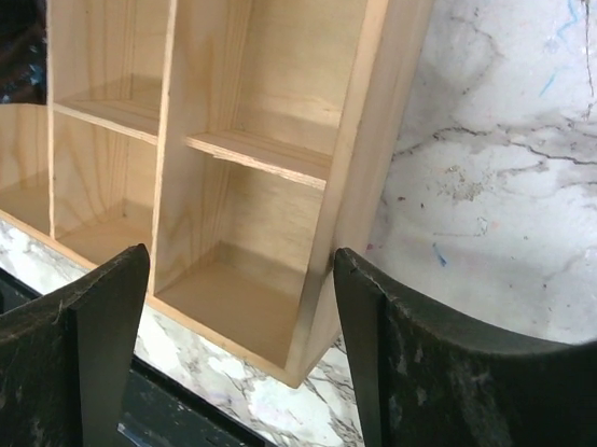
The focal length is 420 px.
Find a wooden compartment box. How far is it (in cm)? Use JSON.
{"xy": [232, 78], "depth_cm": 19.6}
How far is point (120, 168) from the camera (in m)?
0.255
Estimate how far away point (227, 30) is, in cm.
18.3
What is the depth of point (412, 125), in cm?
17.0
